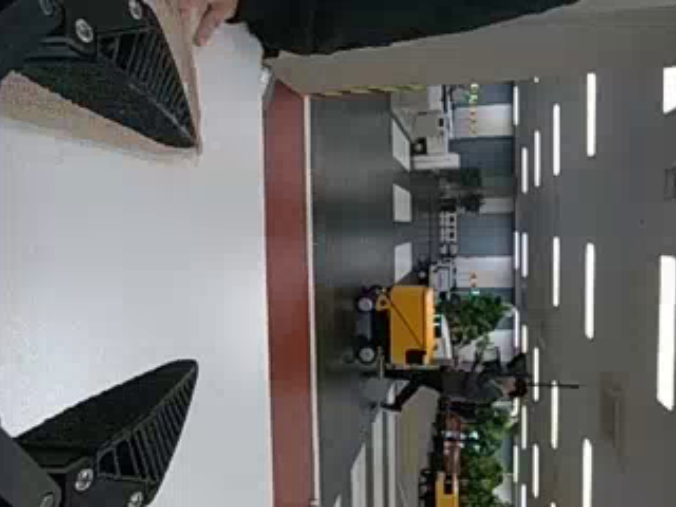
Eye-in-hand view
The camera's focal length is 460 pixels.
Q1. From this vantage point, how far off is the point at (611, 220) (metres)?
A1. 5.08

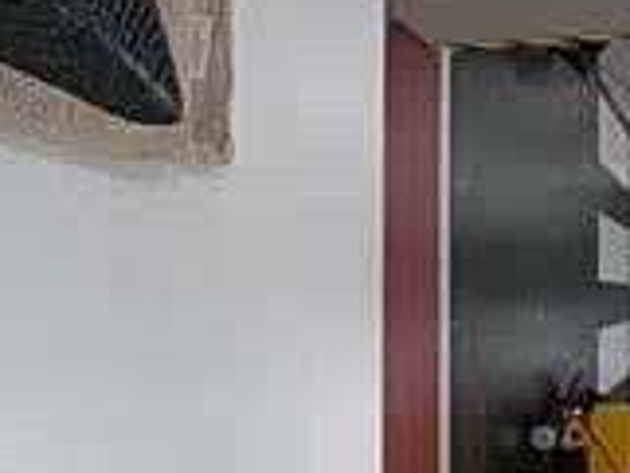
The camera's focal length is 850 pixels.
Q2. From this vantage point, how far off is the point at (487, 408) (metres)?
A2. 3.71

